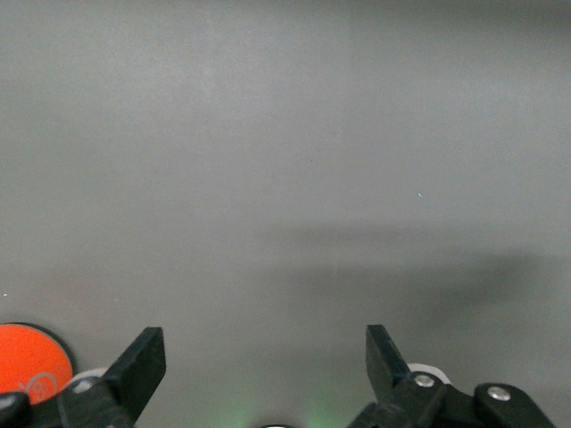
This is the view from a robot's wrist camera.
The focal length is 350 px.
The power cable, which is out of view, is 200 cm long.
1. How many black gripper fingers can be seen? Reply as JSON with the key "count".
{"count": 2}
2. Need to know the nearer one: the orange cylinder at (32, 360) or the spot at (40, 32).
The spot at (40, 32).
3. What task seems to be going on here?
It isn't clear what the task is, as the gripper is just open over a mostly bare grey surface.
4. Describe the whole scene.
A plain, slightly shiny grey surface fills most of the view, with a soft dark shadow or reflection towards the right. Black gripper parts with silver screws reach in from the bottom edge, and a round, bright orange item with a dark rim sits at the lower left. There is also a faint green tint near the bottom centre.
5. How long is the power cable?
The power cable is 200 cm long.
